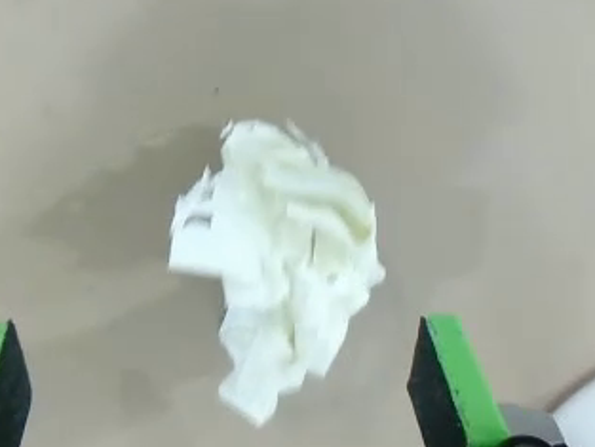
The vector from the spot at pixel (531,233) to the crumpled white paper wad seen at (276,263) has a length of 9cm.
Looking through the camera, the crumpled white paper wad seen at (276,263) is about 15cm away.
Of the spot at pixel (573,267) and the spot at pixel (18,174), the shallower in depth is the spot at pixel (18,174).
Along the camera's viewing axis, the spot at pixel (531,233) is 20cm out.
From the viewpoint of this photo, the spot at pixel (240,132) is 16cm away.
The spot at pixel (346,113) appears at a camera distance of 18cm.
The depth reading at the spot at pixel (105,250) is 18cm.
